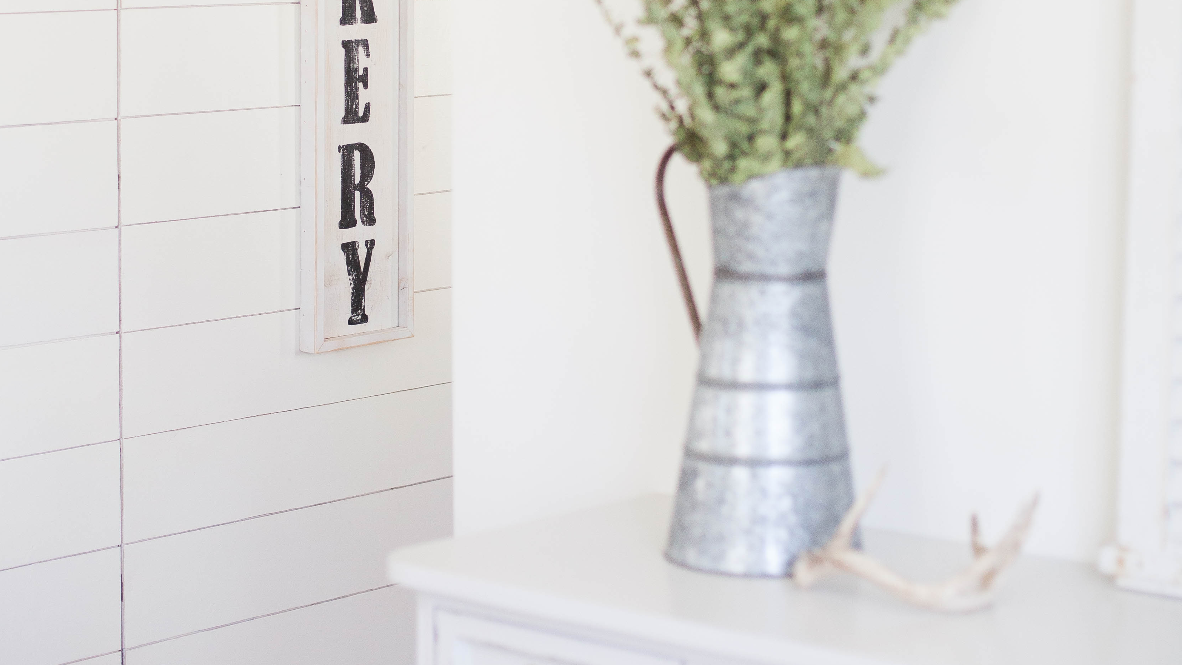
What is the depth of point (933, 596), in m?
1.817
